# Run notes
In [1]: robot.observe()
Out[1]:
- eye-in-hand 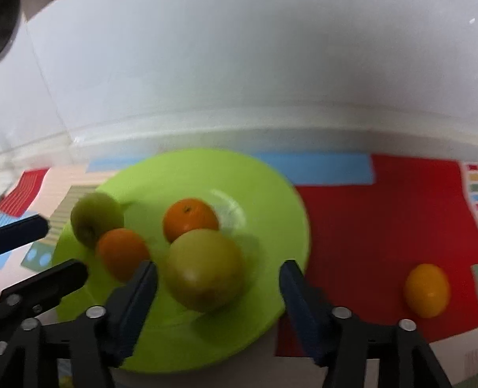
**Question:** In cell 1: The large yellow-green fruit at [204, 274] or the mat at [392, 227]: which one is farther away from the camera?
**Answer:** the mat

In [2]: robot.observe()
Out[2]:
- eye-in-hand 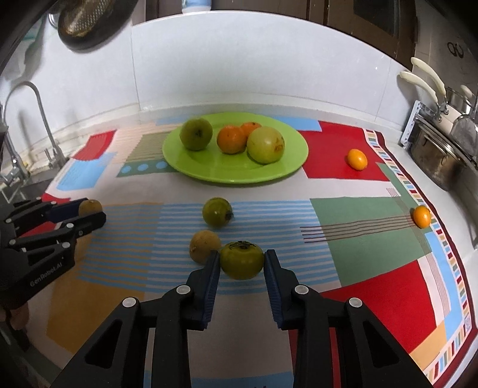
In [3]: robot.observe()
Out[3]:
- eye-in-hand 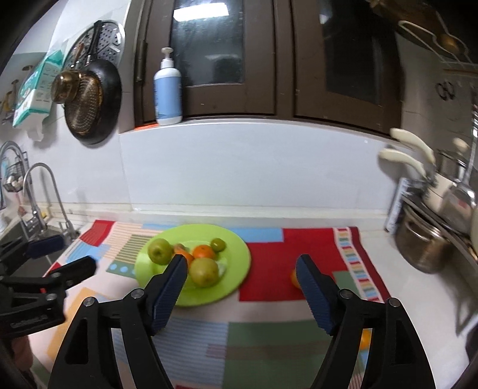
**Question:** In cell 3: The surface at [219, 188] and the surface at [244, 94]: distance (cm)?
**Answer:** about 22.4 centimeters

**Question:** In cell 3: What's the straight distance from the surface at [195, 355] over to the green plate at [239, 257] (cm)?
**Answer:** about 19.2 centimeters

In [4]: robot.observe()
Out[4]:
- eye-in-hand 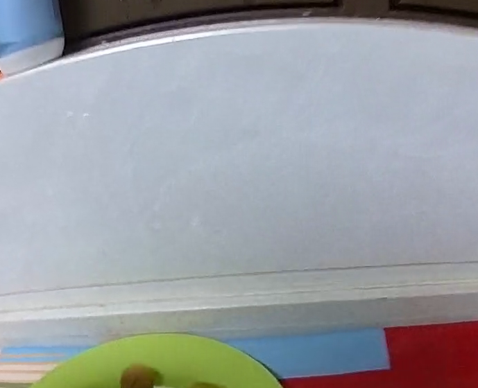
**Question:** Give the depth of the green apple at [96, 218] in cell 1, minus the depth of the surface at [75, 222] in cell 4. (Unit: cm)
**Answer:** -15.5 centimeters

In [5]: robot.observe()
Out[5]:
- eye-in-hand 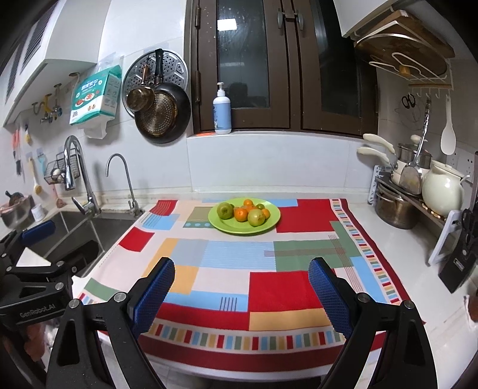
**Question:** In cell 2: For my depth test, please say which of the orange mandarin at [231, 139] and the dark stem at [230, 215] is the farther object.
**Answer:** the orange mandarin

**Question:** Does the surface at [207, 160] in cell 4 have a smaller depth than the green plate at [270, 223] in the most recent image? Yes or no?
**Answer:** yes

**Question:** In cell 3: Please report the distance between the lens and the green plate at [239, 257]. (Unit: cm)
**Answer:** about 33.0 centimeters

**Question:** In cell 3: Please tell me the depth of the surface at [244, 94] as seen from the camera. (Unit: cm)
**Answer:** about 36.8 centimeters

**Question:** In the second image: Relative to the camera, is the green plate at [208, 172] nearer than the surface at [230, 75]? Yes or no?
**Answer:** yes

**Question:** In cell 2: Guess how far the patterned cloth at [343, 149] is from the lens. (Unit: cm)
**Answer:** about 30.0 centimeters

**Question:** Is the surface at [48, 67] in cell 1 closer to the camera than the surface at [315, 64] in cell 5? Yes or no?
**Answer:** yes

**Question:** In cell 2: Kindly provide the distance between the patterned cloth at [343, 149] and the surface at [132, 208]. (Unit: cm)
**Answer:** about 35.7 centimeters

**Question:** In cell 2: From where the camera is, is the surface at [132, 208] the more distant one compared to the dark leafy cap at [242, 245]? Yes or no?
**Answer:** yes

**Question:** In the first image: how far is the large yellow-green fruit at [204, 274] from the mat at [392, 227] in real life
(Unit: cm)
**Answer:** about 15.7 centimeters

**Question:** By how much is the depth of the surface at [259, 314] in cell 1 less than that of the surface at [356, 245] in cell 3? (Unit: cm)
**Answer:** 23.7 centimeters

